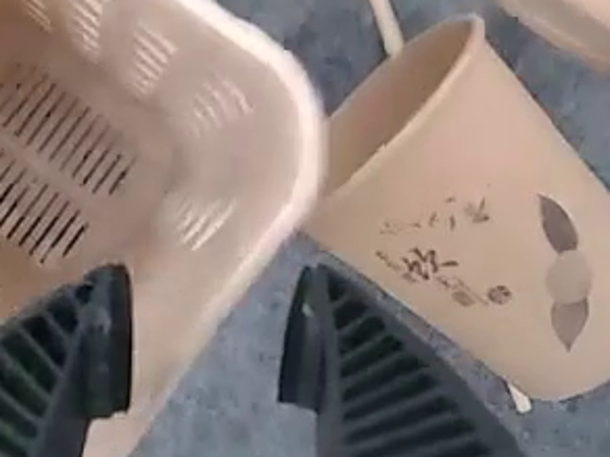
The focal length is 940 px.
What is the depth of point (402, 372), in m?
0.11
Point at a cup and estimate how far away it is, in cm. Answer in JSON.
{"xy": [485, 224], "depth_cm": 22.4}
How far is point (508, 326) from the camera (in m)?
0.24
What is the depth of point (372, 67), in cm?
28.9
